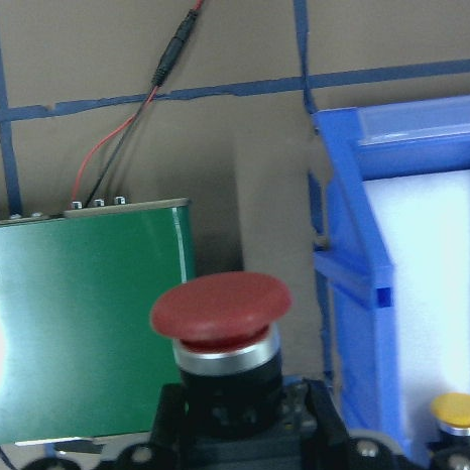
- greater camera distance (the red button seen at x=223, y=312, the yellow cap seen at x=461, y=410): the yellow cap
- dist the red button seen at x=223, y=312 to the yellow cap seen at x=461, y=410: 299 mm
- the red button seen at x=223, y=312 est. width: 40 mm
